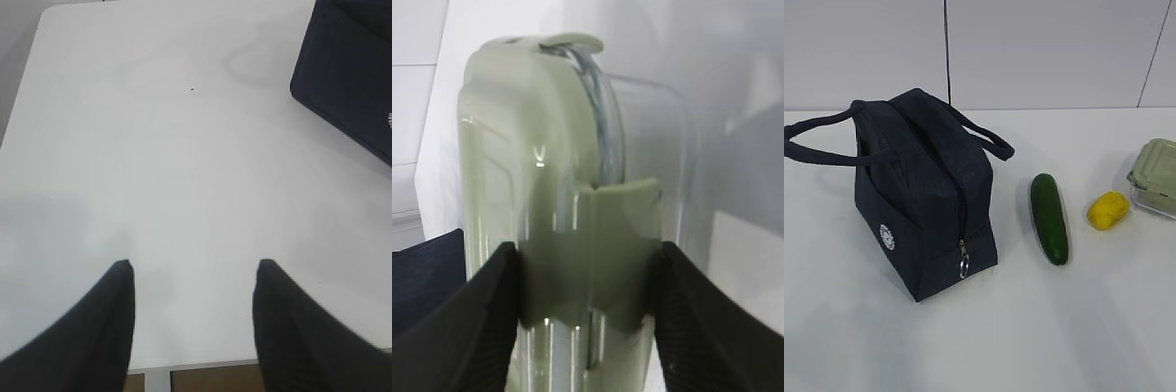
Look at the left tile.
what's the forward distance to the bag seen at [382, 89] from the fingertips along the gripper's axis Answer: Around 26.4 centimeters forward.
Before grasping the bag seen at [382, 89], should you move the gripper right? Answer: yes
